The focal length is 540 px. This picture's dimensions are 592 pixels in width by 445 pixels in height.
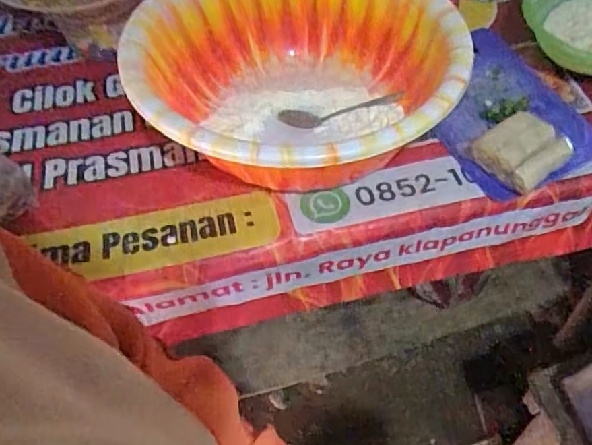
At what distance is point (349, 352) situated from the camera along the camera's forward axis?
3.973ft

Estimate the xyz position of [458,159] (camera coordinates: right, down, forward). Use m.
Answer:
(0.211, -0.082, 0.681)

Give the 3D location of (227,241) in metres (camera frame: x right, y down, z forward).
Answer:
(-0.075, 0.021, 0.620)

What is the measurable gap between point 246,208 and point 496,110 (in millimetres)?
372

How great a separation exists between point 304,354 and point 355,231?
2.038 feet

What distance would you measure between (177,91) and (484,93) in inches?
16.37

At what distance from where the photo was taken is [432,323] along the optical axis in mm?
1216

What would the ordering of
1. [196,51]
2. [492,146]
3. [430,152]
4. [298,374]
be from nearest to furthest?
[492,146] < [430,152] < [196,51] < [298,374]

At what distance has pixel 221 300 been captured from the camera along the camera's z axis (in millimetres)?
668

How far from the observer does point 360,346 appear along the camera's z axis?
1.213m

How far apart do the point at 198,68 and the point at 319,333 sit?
672mm

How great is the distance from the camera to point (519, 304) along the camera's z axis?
3.904 ft

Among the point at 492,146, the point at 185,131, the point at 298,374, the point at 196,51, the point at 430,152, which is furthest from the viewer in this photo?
the point at 298,374

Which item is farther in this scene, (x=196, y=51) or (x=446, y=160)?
(x=196, y=51)

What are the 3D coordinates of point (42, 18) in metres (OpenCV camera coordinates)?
(-0.396, -0.321, 0.890)

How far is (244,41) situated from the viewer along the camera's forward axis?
0.798 meters

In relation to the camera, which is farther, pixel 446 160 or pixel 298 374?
pixel 298 374

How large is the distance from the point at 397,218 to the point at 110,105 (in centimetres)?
43.2

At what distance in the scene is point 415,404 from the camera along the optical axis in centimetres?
136.6

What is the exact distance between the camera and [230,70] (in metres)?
0.785

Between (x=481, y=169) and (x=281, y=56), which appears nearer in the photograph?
(x=481, y=169)

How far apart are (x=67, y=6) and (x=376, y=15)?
0.403 m

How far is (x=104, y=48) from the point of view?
81.8 centimetres
